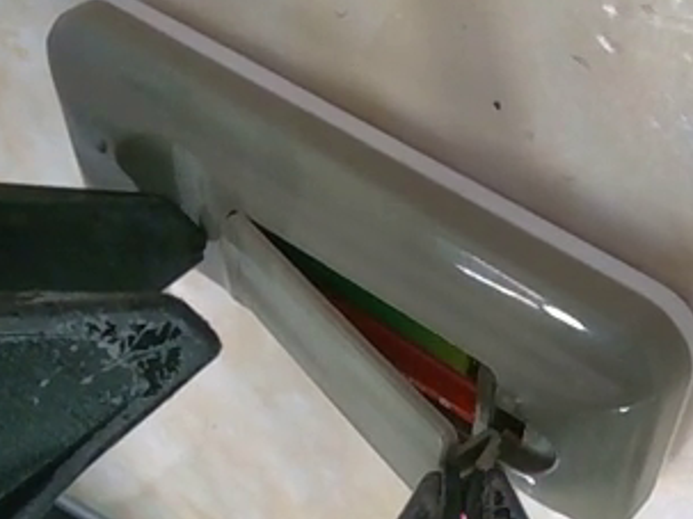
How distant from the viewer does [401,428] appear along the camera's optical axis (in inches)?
5.95

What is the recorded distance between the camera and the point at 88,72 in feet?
0.614

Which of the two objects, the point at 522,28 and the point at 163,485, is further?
the point at 163,485

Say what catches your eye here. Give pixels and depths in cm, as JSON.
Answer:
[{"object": "grey remote control", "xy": [437, 227], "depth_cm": 14.4}, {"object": "green battery", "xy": [419, 337], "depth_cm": 15.5}]

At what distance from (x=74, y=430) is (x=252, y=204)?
46mm

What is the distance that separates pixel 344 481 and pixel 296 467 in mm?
19

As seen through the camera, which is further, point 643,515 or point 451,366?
point 643,515

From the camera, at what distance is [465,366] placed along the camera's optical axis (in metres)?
0.149

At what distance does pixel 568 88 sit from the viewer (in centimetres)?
13.4

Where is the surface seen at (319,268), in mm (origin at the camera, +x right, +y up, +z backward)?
(-4, -2, -167)

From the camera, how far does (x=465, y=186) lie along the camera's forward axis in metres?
0.149

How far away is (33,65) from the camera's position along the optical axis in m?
0.241

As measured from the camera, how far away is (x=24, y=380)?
0.491 feet

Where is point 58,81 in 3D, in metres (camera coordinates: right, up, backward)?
(-0.052, 0.032, -0.196)

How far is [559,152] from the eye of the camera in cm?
14.1

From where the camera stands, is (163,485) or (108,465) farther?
(108,465)

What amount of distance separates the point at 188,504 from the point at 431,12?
24.5cm
